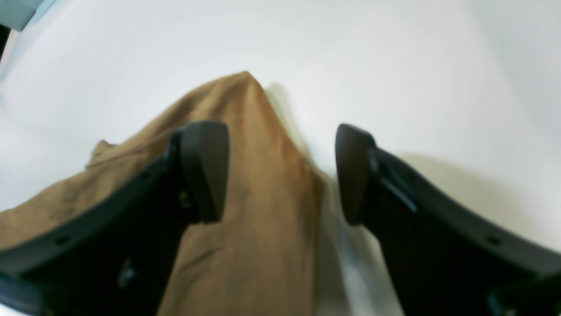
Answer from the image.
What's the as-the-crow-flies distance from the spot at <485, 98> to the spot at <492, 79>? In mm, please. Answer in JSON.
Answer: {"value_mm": 11}
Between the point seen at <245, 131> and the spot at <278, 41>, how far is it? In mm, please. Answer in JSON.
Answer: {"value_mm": 79}
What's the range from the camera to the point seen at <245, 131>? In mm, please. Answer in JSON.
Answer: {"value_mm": 174}
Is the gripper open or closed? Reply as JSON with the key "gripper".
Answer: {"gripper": "open"}
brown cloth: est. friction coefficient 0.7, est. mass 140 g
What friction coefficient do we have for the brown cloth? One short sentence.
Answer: The brown cloth's estimated friction coefficient is 0.7.
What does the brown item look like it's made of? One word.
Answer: Fabric
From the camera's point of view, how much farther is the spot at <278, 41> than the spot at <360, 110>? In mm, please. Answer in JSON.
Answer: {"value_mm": 37}
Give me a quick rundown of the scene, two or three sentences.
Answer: A crumpled piece of brown fabric lies on a plain white surface, running from the left edge to the bottom of the frame. Two dark, blurry gripper fingers reach in from the bottom, with part of the fabric between them. There's also a small dark item at the top left corner, cut off by the frame.
